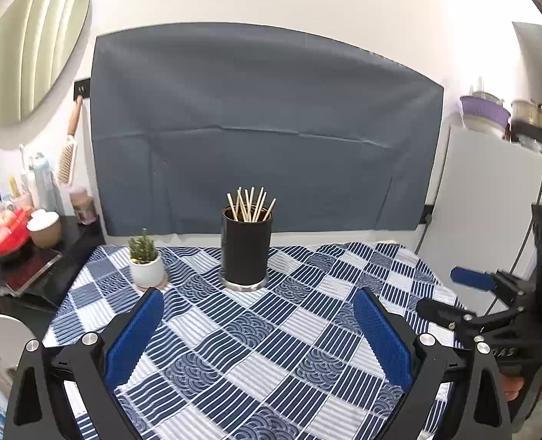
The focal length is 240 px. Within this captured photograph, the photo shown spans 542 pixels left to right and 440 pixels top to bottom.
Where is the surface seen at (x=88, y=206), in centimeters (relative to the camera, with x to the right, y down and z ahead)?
(-52.4, -4.2, 53.0)

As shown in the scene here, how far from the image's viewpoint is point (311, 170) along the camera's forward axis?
2.206ft

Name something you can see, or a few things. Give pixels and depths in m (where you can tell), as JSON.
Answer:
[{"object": "white pot", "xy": [145, 259], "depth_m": 0.437}, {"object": "blue patterned tablecloth", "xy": [258, 357], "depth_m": 0.347}, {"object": "dark side shelf", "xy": [28, 258]}, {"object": "black cylindrical holder", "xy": [246, 251], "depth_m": 0.466}, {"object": "white cabinet", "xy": [488, 204]}]

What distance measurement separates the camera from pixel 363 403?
267 millimetres

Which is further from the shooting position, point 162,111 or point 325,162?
point 325,162

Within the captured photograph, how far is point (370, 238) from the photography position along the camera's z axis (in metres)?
0.839

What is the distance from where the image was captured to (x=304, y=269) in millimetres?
594

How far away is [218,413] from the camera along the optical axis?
0.796ft

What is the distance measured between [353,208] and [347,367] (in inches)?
21.26

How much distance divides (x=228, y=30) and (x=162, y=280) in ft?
2.096

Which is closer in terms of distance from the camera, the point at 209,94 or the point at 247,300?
the point at 247,300

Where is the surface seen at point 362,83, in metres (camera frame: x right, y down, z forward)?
(0.280, -0.409, 0.585)

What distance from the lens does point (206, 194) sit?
637 millimetres

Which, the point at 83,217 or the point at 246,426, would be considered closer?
the point at 246,426

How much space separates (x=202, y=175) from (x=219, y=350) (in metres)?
0.442

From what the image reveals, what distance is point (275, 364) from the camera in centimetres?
33.9

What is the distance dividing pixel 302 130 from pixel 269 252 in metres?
0.350

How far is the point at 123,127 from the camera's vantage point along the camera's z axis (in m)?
0.506
